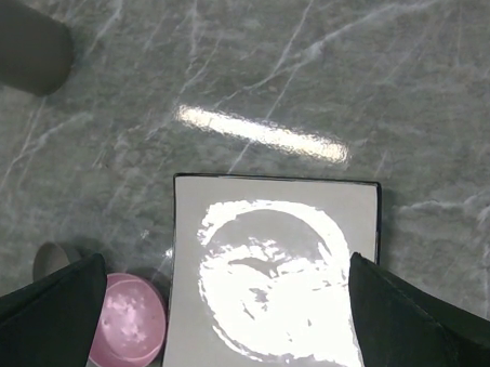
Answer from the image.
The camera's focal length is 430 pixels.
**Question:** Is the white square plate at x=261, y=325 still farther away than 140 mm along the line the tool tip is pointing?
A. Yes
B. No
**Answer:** B.

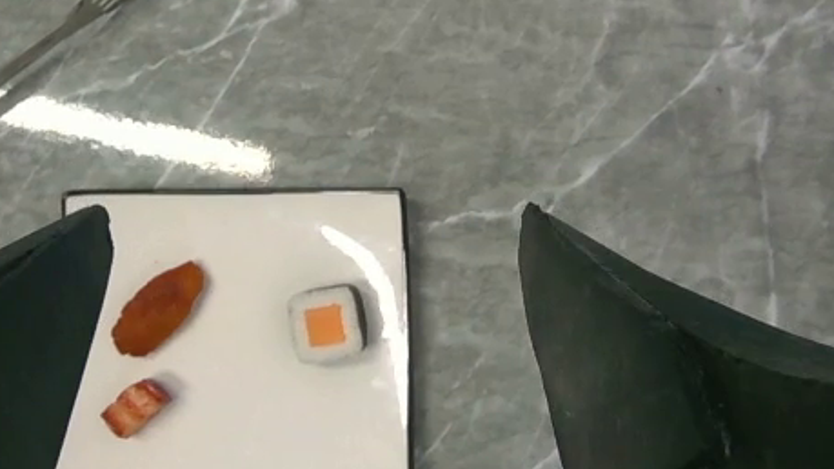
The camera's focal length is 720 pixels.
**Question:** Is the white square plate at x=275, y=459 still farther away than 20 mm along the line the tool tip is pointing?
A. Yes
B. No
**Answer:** A.

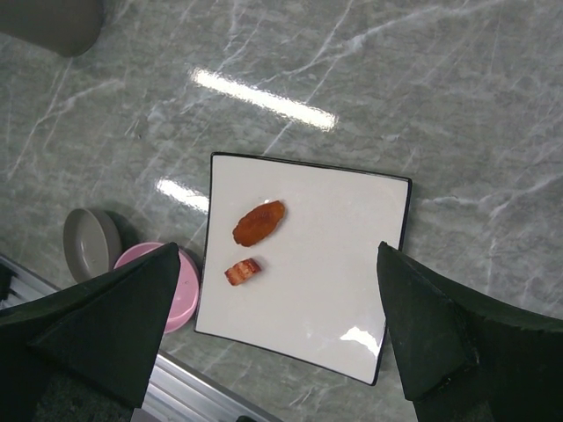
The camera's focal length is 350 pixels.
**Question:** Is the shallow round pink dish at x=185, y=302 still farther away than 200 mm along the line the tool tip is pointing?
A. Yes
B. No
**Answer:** B.

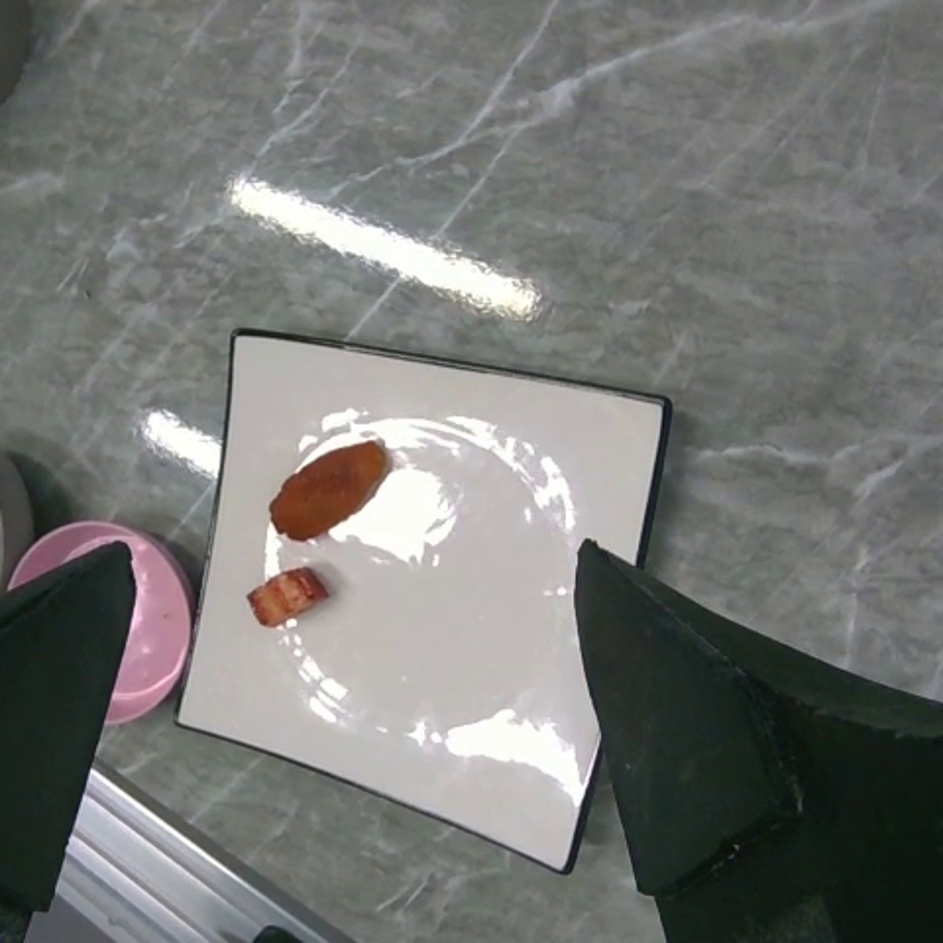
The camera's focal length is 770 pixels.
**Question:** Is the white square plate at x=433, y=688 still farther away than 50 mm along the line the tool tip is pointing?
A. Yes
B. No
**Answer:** A.

